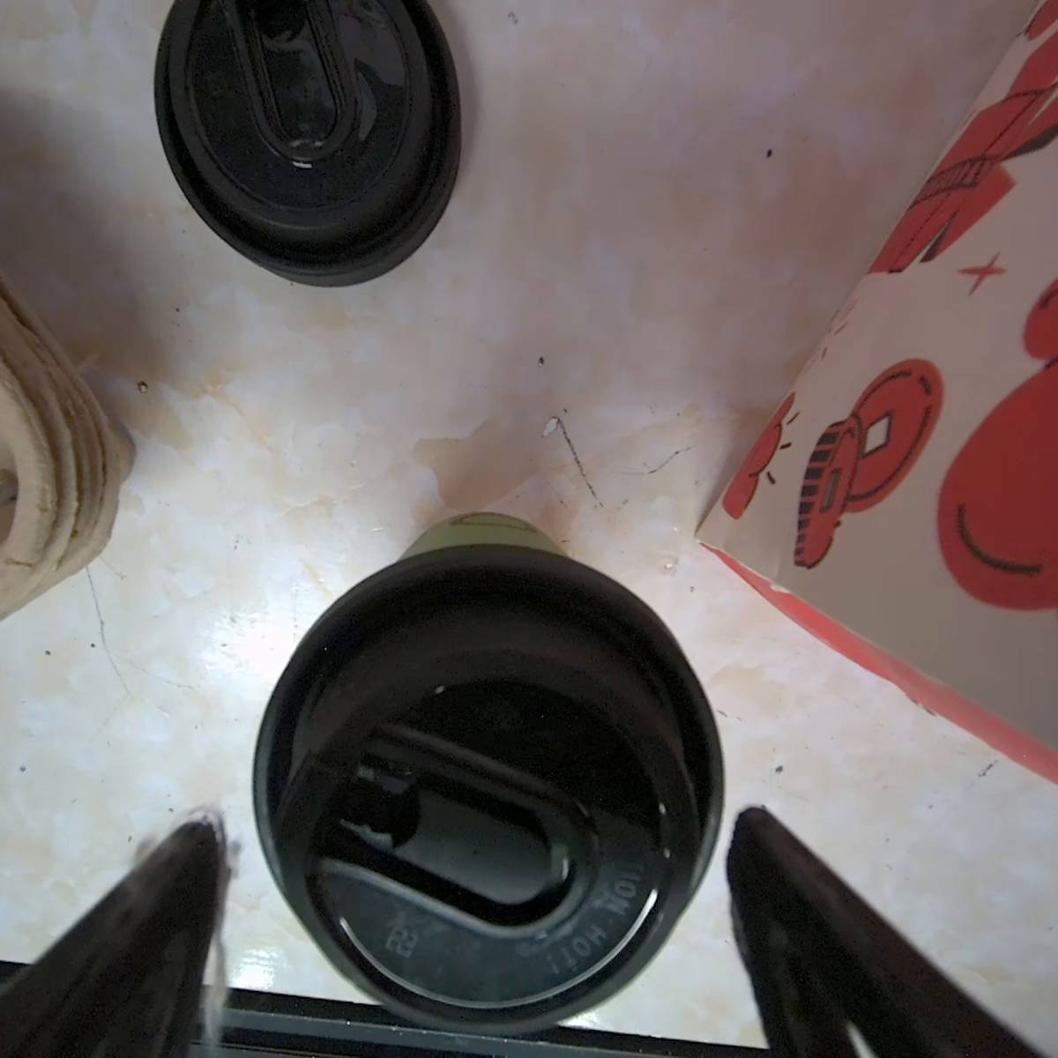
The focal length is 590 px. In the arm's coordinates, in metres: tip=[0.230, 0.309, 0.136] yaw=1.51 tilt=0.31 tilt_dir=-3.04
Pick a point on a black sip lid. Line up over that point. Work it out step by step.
Black sip lid: at (489, 804)
Going straight down, the gripper lands at: (470, 822)
Gap right in the picture ≈ 0.003 m
Gap up in the picture ≈ 0.003 m
Picture right, in the arm's axes = (cos(yaw), sin(yaw)) = (cos(1.51), sin(1.51)) = (0.061, 0.998)
Picture up, in the arm's axes = (-sin(yaw), cos(yaw)) = (-0.998, 0.061)
Move = gap right × picture right + gap up × picture up = 0.003 × (0.061, 0.998) + 0.003 × (-0.998, 0.061) = (-0.003, 0.003) m
New position = tip + move = (0.230, 0.309) + (-0.003, 0.003) = (0.227, 0.312) m
Length of the move = √((-0.003)² + 0.003²) = 0.004 m
Lined up already (within 0.02 m)? 0.004 < 0.02, so yes
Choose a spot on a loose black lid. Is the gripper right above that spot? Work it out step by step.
Loose black lid: at (309, 138)
Going straight down, the gripper lands at: (470, 822)
Gap right in the picture ≈ -0.050 m
Gap up in the picture ≈ 0.133 m
Picture right, in the arm's axes = (cos(yaw), sin(yaw)) = (cos(1.51), sin(1.51)) = (0.061, 0.998)
Picture up, in the arm's axes = (-sin(yaw), cos(yaw)) = (-0.998, 0.061)
Move = gap right × picture right + gap up × picture up = -0.050 × (0.061, 0.998) + 0.133 × (-0.998, 0.061) = (-0.136, -0.042) m
New position = tip + move = (0.230, 0.309) + (-0.136, -0.042) = (0.094, 0.267) m
Length of the move = √((-0.136)² + (-0.042)²) = 0.142 m
Lined up (within 0.02 m)? 0.142 ≥ 0.02, so no
